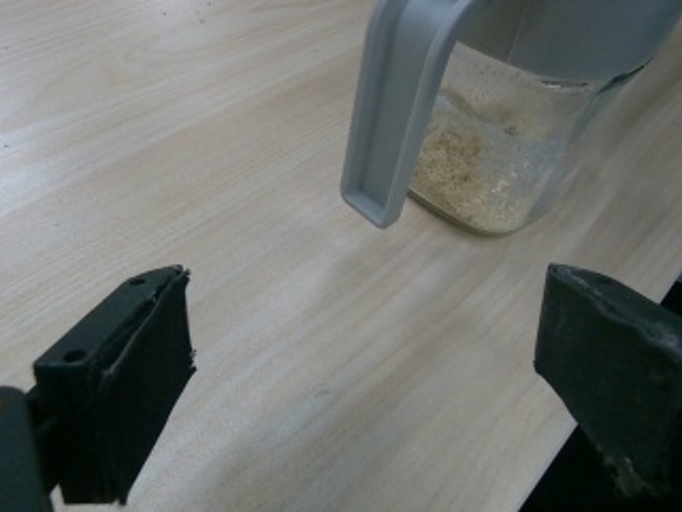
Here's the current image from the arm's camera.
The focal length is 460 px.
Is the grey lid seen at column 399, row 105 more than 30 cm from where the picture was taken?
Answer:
Nope.
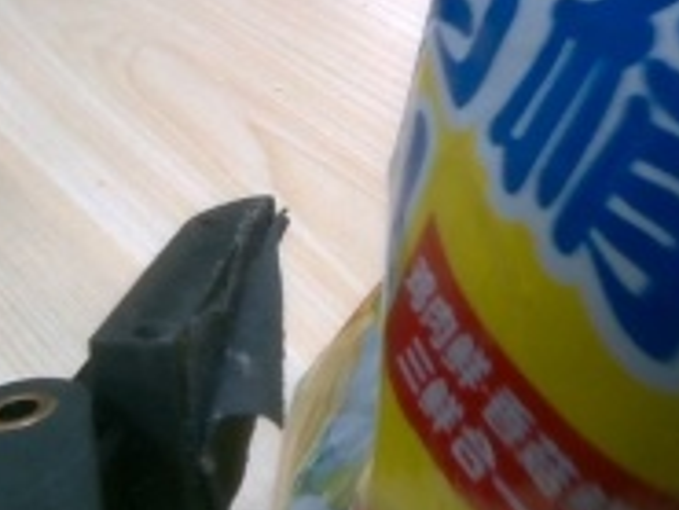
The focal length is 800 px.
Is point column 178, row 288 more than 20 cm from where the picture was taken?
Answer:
Nope.
